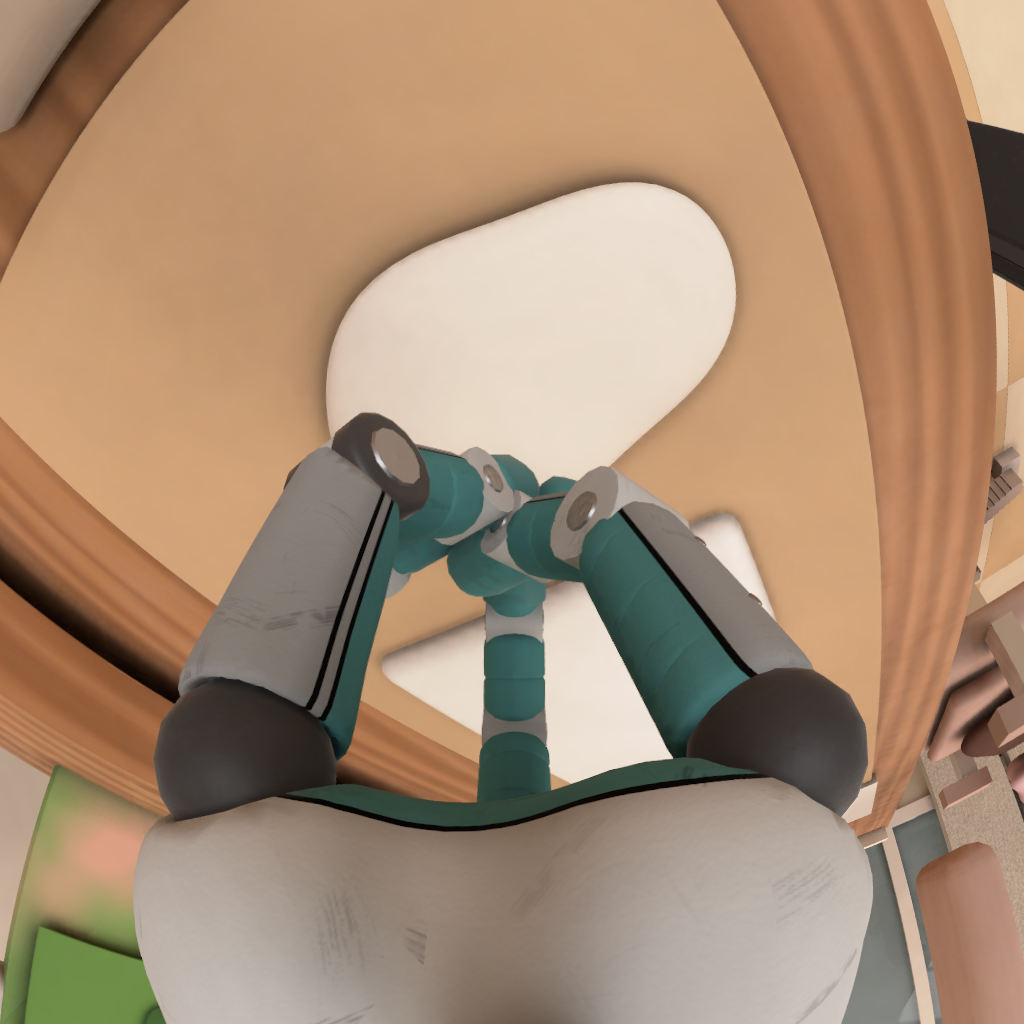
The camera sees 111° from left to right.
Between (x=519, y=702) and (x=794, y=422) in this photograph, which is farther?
(x=794, y=422)

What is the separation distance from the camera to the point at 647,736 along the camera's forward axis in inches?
16.19

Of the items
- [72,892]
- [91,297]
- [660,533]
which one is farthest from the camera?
[72,892]

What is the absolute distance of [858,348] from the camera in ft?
0.689

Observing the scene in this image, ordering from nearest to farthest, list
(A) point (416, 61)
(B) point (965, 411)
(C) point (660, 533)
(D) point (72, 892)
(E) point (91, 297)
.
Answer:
(C) point (660, 533) → (A) point (416, 61) → (E) point (91, 297) → (B) point (965, 411) → (D) point (72, 892)

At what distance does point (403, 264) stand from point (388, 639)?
238mm

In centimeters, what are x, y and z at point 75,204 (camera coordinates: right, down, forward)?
(-18.2, -12.8, 13.9)

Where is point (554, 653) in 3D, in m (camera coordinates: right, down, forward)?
(0.026, 0.087, 0.316)

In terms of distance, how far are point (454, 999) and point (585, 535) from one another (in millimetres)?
65

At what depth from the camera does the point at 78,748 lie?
281mm

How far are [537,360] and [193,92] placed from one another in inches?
6.56

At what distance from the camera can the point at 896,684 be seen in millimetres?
460

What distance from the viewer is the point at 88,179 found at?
13.4cm

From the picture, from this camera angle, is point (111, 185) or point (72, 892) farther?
point (72, 892)

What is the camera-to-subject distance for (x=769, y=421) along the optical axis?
22.4cm

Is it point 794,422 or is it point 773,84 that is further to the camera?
point 794,422

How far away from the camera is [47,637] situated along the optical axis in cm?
29.2

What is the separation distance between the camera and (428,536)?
0.099 metres

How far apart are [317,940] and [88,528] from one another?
371mm

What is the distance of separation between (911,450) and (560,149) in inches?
10.14

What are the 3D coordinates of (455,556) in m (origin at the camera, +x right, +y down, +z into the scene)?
(-0.014, 0.011, 0.130)

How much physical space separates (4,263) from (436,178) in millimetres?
231

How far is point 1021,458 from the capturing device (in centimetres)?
115.7
